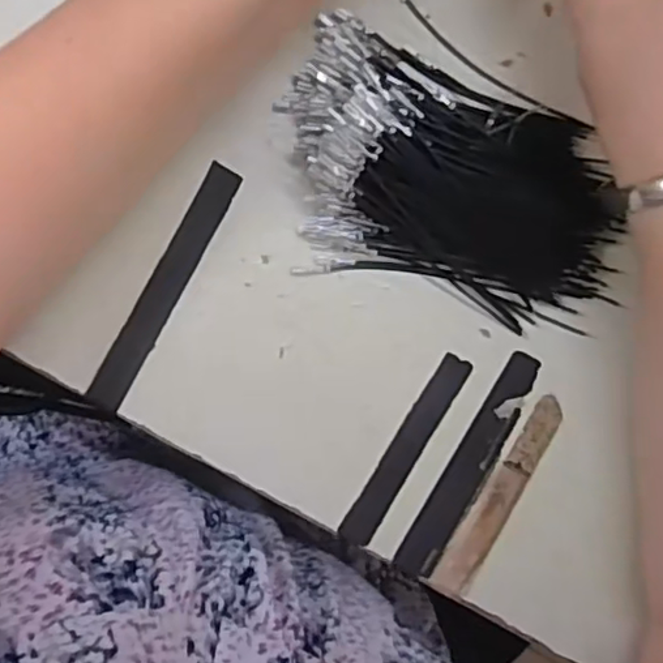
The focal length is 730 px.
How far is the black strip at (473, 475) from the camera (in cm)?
33.9
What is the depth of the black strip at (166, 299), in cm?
31.7
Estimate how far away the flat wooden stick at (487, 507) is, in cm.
34.1
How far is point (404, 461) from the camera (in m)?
0.333
